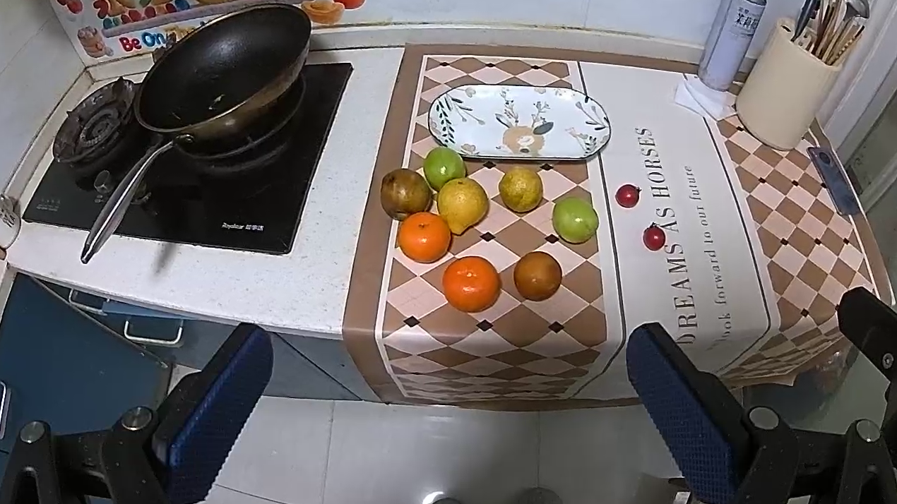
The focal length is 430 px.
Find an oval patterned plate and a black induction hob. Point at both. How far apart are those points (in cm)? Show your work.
Oval patterned plate: pixel (485, 123), depth ≈ 65.7 cm
Black induction hob: pixel (253, 208), depth ≈ 58.0 cm
Difference in the image plane ≈ 36.2 cm
Depth difference = 65.7 − 58.0 = 7.7 cm
Total distance = √(difference in the image plane² + depth difference²) = √(36.2² + 7.7²) = 37.0 cm
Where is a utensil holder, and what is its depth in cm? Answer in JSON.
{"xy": [783, 94], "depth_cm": 54.9}
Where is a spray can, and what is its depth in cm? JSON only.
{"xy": [744, 4], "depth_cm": 56.0}
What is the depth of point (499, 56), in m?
0.770
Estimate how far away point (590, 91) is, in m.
0.707
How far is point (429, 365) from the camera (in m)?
0.515
